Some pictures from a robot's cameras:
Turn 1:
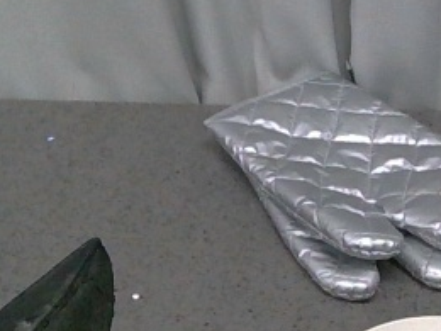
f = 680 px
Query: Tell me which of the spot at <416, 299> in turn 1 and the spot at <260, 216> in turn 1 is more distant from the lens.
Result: The spot at <260, 216> in turn 1
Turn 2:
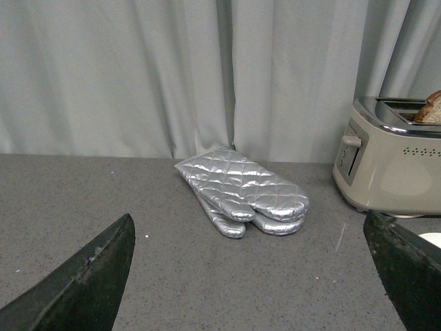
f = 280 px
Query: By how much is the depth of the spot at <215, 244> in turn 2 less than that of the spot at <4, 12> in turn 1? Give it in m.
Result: 0.210 metres
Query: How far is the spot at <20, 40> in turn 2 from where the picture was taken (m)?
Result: About 0.549 metres
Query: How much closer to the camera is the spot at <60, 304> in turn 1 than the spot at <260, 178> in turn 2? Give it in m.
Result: 0.478 metres
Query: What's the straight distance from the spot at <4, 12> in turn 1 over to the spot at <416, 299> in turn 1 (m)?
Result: About 0.461 metres
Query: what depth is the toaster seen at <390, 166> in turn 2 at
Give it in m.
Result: About 0.459 metres
